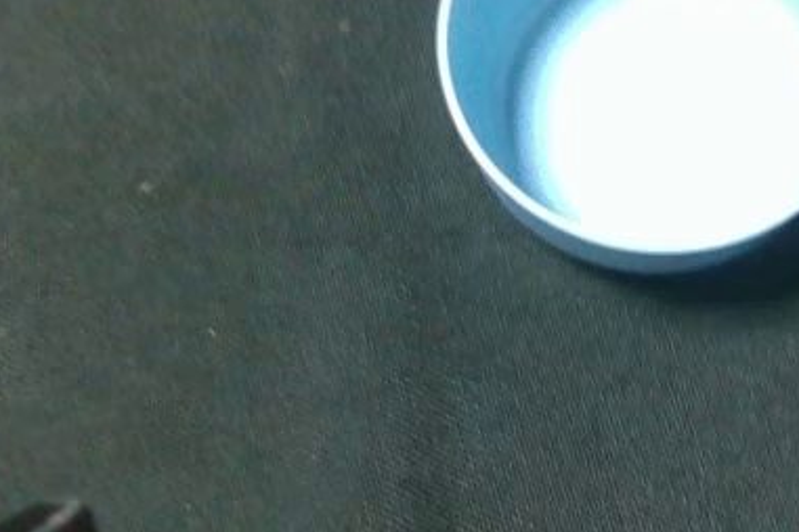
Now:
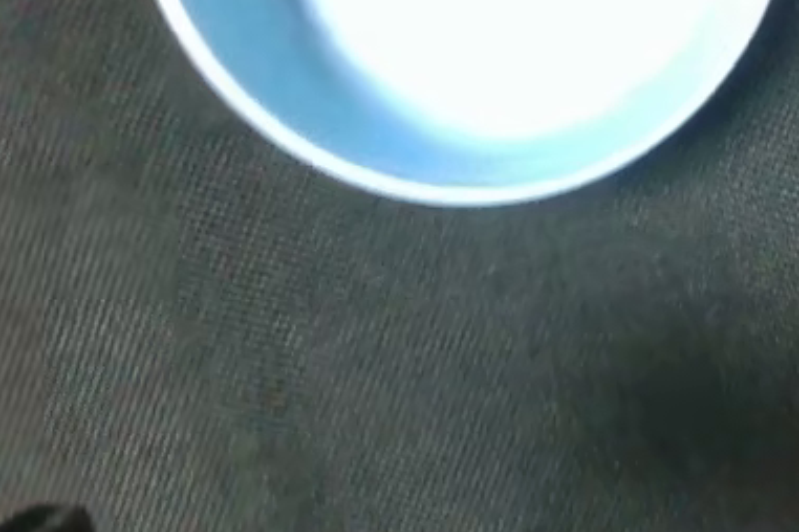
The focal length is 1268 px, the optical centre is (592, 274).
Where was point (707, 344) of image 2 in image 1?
[779, 460]
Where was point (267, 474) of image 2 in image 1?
[410, 500]
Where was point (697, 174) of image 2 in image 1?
[785, 323]
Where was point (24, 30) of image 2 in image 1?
[322, 141]
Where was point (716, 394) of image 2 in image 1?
[781, 505]
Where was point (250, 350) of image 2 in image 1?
[421, 397]
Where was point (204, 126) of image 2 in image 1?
[427, 225]
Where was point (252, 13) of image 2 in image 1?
[484, 140]
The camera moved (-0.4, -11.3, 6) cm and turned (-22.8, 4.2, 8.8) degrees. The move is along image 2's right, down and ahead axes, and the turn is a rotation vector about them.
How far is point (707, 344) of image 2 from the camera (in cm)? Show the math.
Same point in image 1: (779, 460)
Lens distortion: small
Without the rotation = (779, 460) rotated by (22.8, -4.2, -8.8) degrees = (675, -75)
Parallax in y = -75 - 344 = -419 px
Pixels from centre = -75 - 274 = -349 px
Depth = (focal length · move down - pixels from centre · move ahead) / parallax = (1268 · (-11.3) - (-349) · 6) / (-419) = (-14328.4 - (-2094)) / (-419) = -12234.4 / (-419) = 29.2 cm
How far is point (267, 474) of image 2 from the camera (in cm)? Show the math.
Same point in image 1: (410, 500)
Lens distortion: small
Without the rotation = (410, 500) rotated by (22.8, -4.2, -8.8) degrees = (310, 23)
Parallax in y = 23 - 474 = -451 px
Pixels from centre = 23 - 274 = -251 px
Depth = (focal length · move down - pixels from centre · move ahead) / parallax = (1268 · (-11.3) - (-251) · 6) / (-451) = (-14328.4 - (-1506)) / (-451) = -12822.4 / (-451) = 28.4 cm
